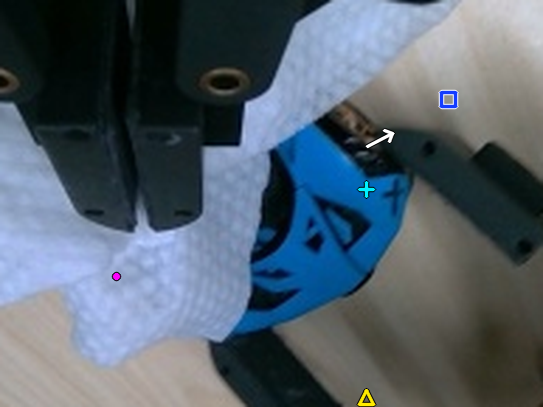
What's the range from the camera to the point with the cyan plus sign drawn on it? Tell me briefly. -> Roughly 5.7 inches.
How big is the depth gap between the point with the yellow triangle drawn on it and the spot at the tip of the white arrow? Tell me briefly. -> The point with the yellow triangle drawn on it sits 2.8 inches further back.
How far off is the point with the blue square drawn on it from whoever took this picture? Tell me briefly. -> 6.0 inches or so.
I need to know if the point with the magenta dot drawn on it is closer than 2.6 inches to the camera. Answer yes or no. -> no
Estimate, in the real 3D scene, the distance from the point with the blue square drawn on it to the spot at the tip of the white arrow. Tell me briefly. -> I get 0.8 inches.
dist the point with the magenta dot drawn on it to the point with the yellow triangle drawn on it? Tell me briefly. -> 5.3 inches or so.
